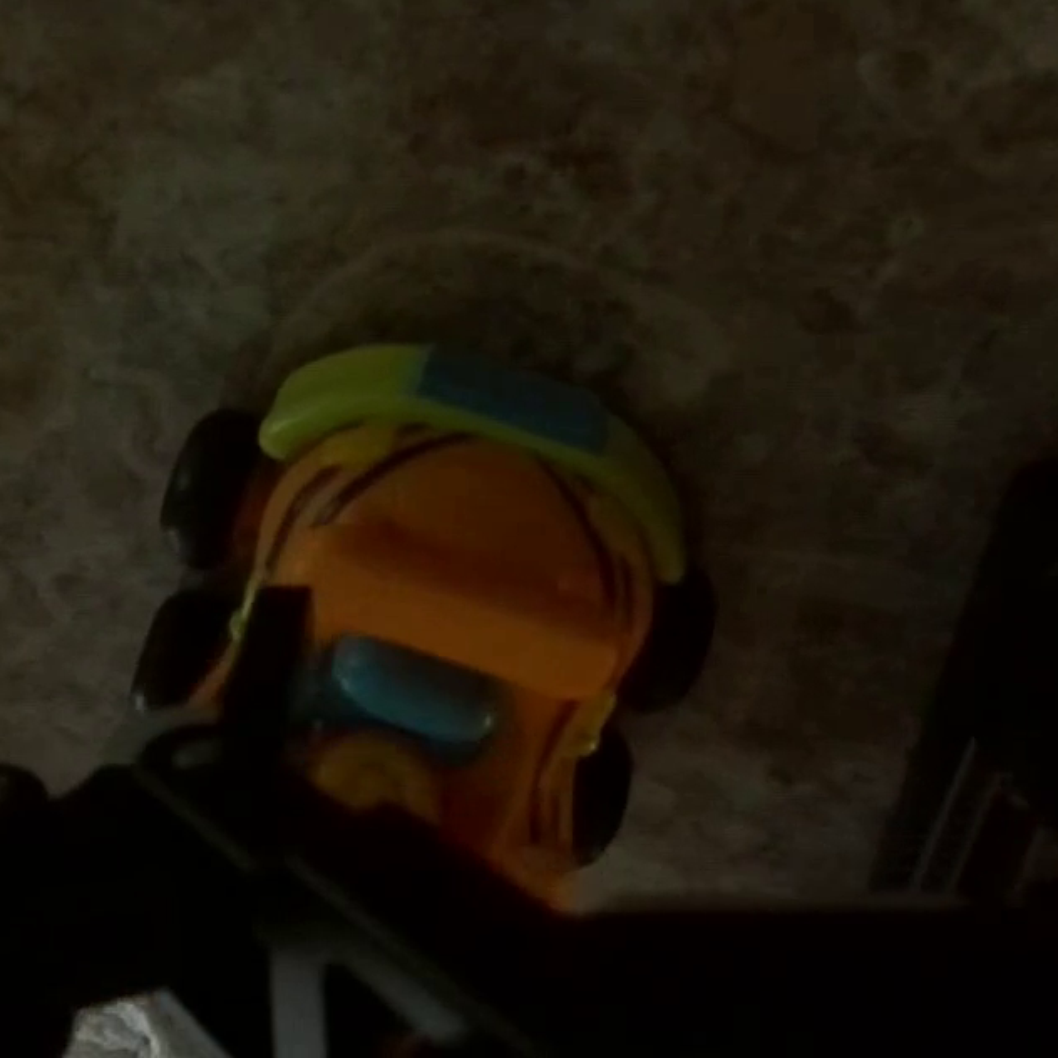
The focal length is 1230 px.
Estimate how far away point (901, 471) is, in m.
0.22
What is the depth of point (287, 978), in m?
0.10
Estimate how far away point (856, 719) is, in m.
0.25
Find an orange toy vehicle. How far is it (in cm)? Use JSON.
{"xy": [452, 503], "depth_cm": 17.8}
